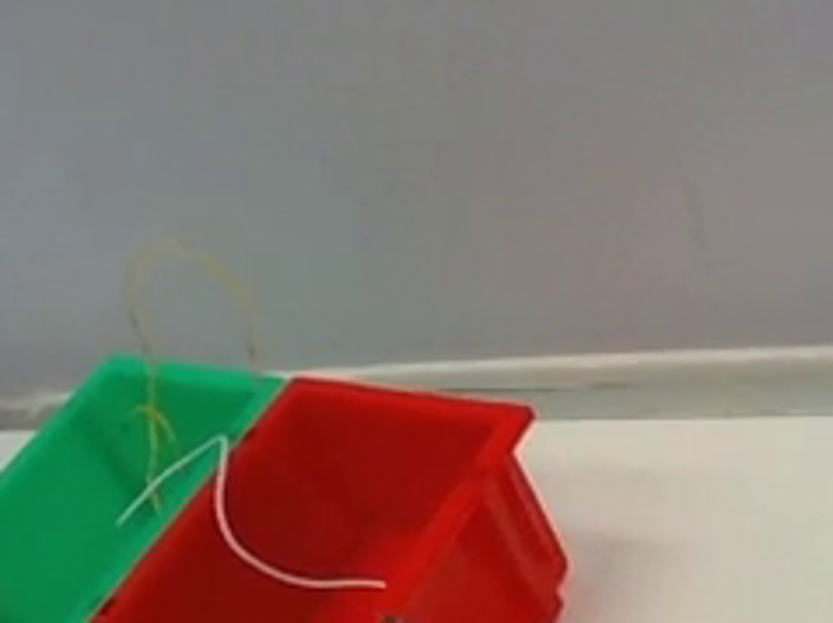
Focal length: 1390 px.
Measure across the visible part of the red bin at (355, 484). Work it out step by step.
Real size ~ 15.7 cm
Opposite edges: (108, 599), (541, 514)
Size in the image = sqrt((541 - 108)**2 + (599 - 514)**2) = 441 px
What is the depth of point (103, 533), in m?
0.629
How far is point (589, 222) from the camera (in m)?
0.577
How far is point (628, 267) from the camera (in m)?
0.586
